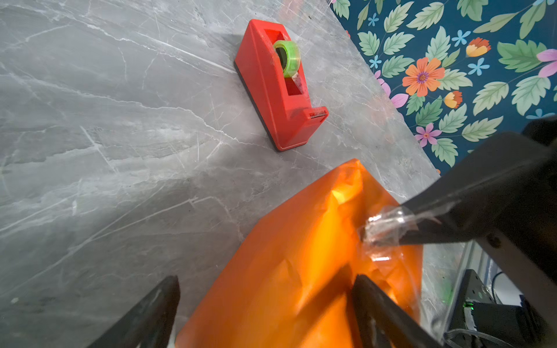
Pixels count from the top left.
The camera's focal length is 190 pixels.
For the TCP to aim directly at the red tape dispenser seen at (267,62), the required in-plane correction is 2 mm left and 95 mm up.
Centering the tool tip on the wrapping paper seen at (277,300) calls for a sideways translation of 3 mm right.
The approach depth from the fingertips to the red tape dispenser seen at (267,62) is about 215 mm.
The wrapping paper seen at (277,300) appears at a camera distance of 79 mm.
